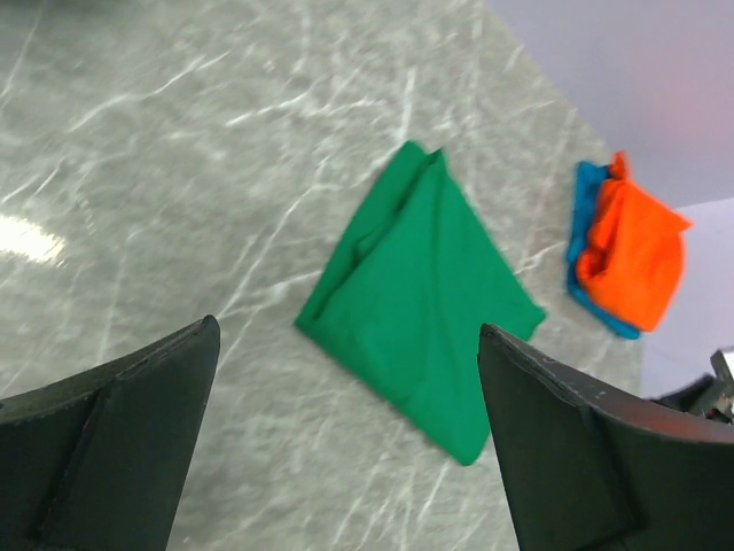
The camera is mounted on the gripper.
1. From point (276, 248), how far is point (713, 262)?
1. 53 cm
2. 81 cm
2
2. Find the depth of point (211, 340).
1. 54 cm
2. 28 cm
3. 14 cm
4. 7 cm
3
3. What depth does the camera see point (234, 171) at?
1. 21 cm
2. 34 cm
2
4. Point (234, 53) and point (713, 262): how much farther off is the second one?
1. 92 cm
2. 44 cm
2
5. What's the camera's distance to point (596, 218)?
1. 89 cm
2. 32 cm
3. 45 cm
4. 63 cm
4
6. Give me the direct distance from point (234, 53) to point (234, 171).
1. 4 cm
2. 6 cm
3. 9 cm
4. 2 cm
3
